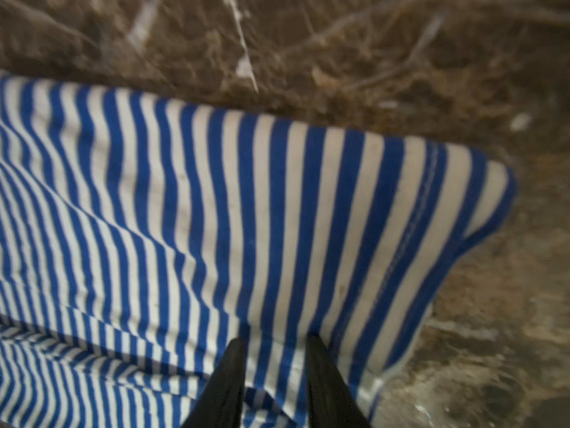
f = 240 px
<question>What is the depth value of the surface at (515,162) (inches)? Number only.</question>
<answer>2.6</answer>
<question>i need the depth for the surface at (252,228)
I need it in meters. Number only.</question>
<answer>0.083</answer>
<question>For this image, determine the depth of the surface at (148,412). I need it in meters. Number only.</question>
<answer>0.132</answer>
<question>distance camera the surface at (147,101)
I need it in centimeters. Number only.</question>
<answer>7.5</answer>
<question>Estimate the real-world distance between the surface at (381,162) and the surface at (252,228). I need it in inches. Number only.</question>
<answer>1.8</answer>
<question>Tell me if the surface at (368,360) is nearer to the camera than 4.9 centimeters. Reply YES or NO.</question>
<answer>NO</answer>
